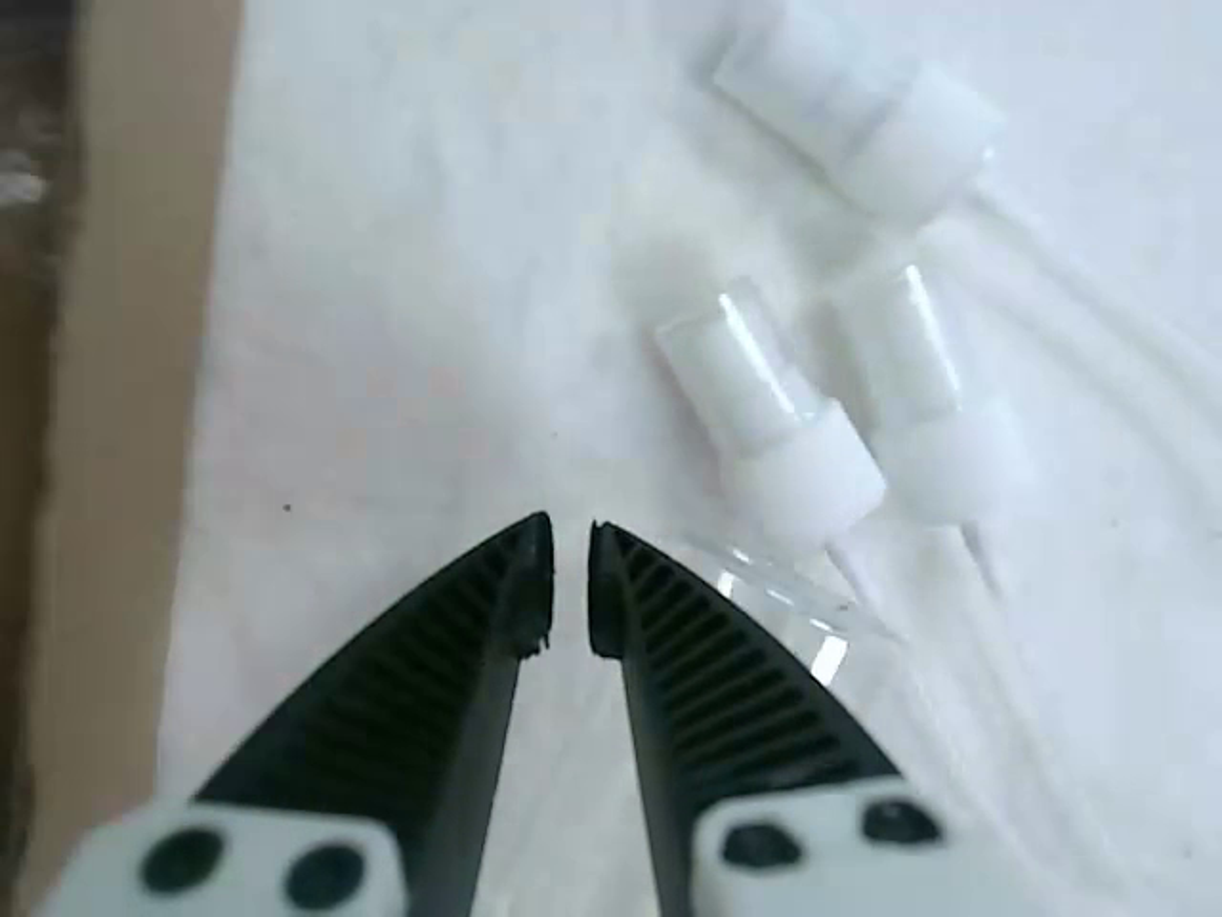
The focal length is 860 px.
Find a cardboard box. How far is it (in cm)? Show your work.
Location: (134, 287)
Edge pixels: (46, 450), (185, 461)
Size in the image = sqrt((185 - 46)^2 + (461 - 450)^2) = 139 px
True size: about 2.2 cm
Depth = focal length * true size / size in the image = 860 * 2.2 / 139 = 13.6 cm
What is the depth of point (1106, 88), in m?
0.167
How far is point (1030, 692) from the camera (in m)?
0.165
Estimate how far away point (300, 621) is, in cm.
15.0
